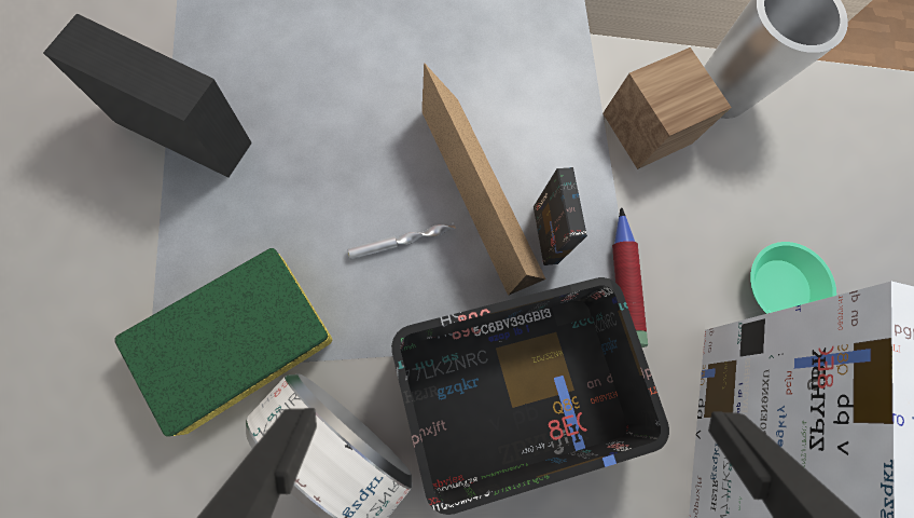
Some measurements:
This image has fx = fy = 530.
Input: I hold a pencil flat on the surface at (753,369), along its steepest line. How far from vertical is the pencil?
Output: about 0°
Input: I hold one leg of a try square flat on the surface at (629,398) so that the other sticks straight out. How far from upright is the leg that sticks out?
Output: about 90°
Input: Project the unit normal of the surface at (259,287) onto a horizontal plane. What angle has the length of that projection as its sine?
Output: about 0°
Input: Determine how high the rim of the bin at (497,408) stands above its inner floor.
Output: about 1.8 inches
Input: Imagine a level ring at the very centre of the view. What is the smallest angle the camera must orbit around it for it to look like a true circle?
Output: about 16°
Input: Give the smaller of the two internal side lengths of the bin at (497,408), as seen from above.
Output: about 3.4 inches
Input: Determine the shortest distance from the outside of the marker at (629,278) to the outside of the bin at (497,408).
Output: about 0.3 inches
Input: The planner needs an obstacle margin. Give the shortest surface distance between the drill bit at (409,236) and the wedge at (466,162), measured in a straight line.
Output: about 0.5 inches
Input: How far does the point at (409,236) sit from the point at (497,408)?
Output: about 4.7 inches
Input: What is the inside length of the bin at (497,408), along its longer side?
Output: about 4.8 inches
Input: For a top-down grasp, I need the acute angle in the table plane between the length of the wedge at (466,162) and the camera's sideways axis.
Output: about 66°
